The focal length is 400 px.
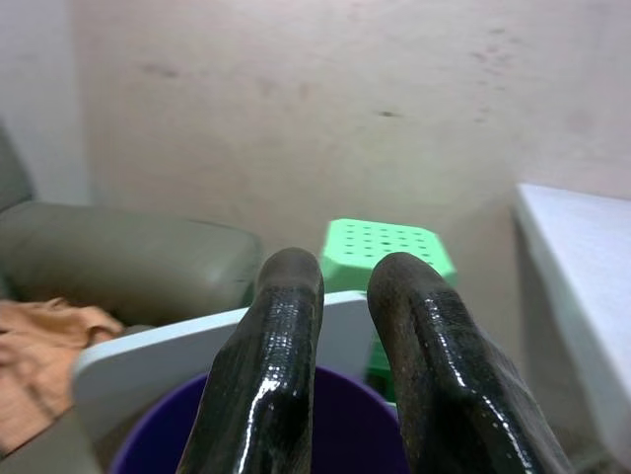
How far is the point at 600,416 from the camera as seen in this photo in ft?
0.919

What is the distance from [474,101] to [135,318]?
0.869m

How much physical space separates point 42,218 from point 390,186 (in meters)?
0.807

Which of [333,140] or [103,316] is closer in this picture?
[103,316]

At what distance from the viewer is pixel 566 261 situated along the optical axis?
18.65 inches

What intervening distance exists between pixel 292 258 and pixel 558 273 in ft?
1.481

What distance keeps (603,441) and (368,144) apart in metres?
0.813

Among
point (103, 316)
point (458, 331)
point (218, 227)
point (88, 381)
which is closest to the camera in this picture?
point (458, 331)

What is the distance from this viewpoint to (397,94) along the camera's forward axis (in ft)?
3.069

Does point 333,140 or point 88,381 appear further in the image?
point 333,140

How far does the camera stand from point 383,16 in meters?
0.894

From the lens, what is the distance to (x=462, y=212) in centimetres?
97.0

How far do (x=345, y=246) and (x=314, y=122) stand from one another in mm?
382

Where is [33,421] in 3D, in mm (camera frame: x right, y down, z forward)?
(-407, 263, 564)

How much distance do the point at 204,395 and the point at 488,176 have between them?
975 mm

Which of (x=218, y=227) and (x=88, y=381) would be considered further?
(x=218, y=227)

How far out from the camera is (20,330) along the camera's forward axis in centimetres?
72.0

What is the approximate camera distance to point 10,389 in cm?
58.9

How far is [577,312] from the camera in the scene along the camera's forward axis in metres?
0.367

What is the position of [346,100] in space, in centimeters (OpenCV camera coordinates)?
(6.7, -33.2, 97.5)

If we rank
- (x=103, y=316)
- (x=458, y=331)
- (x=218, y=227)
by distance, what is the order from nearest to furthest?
(x=458, y=331)
(x=103, y=316)
(x=218, y=227)

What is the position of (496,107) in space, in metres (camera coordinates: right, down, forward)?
(0.396, -0.287, 0.887)

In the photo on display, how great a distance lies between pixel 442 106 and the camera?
0.915 metres
